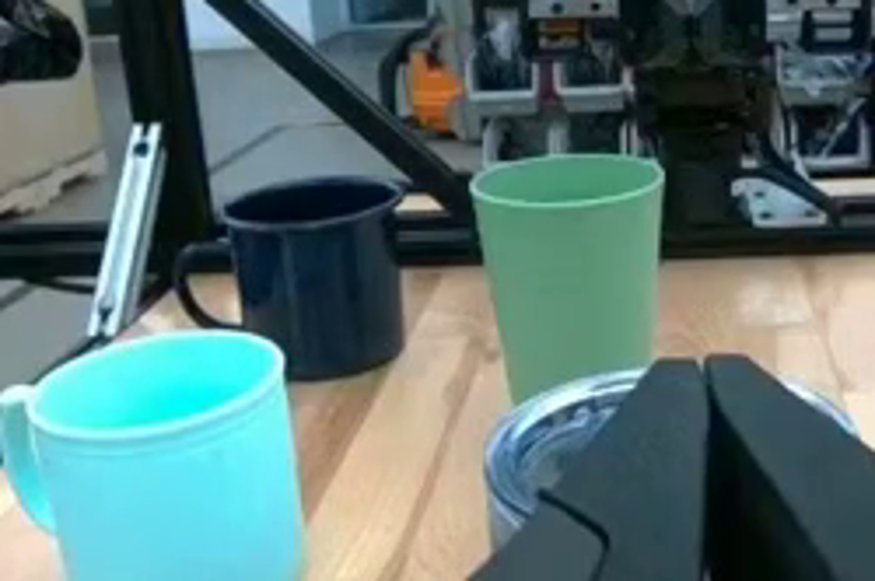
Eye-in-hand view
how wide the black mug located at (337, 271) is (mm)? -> That'd be about 84 mm.
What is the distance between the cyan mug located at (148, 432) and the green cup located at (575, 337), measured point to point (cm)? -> 18.7 cm
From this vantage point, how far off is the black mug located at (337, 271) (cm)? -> Its depth is about 58.7 cm.
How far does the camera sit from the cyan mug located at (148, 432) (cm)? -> 35.5 cm or so.
